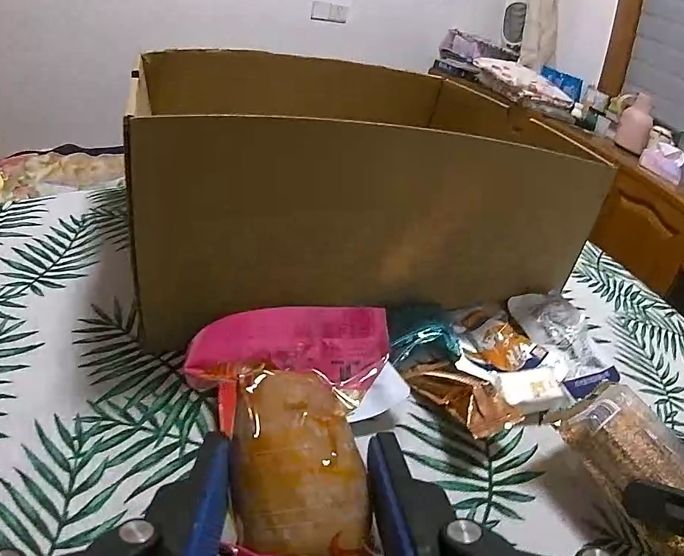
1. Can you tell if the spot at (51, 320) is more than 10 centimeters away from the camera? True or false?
True
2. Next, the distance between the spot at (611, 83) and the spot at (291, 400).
~213.7 centimeters
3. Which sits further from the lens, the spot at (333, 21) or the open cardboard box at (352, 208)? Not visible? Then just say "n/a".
The spot at (333, 21)
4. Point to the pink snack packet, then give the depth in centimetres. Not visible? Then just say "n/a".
(300, 466), 9.8 centimeters
